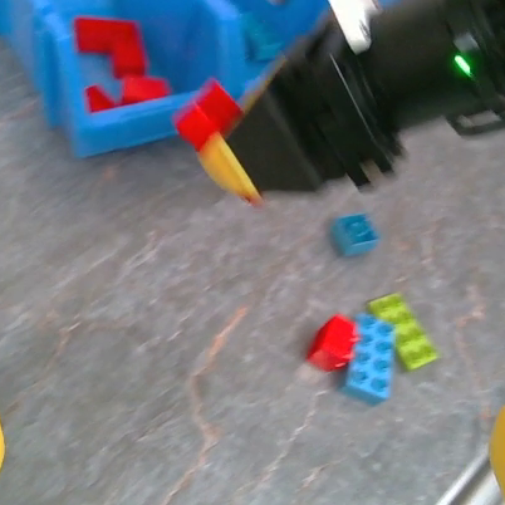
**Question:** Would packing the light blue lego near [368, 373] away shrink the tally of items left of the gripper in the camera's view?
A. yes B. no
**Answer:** B

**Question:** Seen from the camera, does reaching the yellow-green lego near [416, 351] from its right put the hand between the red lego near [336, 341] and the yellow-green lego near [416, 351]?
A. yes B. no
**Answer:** B

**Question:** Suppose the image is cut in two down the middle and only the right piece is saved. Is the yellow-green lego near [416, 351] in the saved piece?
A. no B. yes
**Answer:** B

